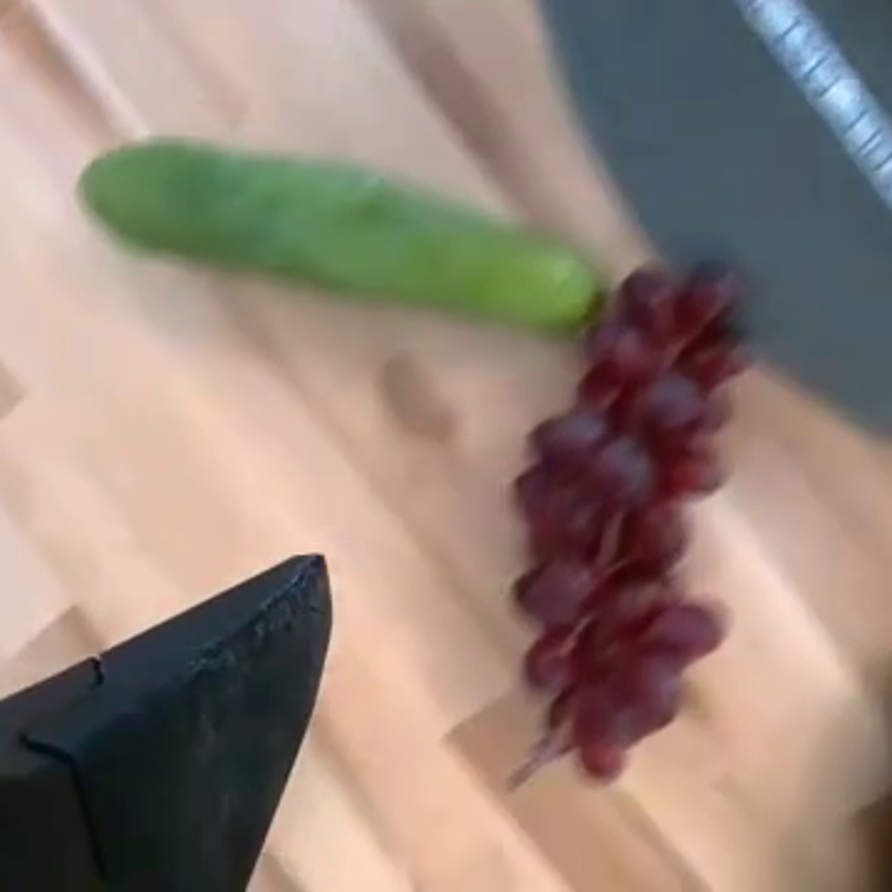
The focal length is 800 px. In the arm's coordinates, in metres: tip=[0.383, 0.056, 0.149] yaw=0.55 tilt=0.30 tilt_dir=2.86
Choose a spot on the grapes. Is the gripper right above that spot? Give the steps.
Grapes: pixel (618, 546)
Going straight down, the gripper lands at: (684, 453)
Error right in the image ≈ -0.019 m
Error up in the image ≈ -0.028 m
Image right, in the arm's axes = (cos(yaw), sin(yaw)) = (cos(0.55), sin(0.55)) = (0.853, 0.523)
Image up, in the arm's axes = (-sin(yaw), cos(yaw)) = (-0.523, 0.853)
Move = error right × image right + error up × image up = -0.019 × (0.853, 0.523) + (-0.028) × (-0.523, 0.853) = (-0.002, -0.034) m
New position = tip + move = (0.383, 0.056) + (-0.002, -0.034) = (0.381, 0.022) m
Length of the move = √((-0.002)² + (-0.034)²) = 0.034 m
Lined up (within 0.02 m)? 0.034 ≥ 0.02, so no
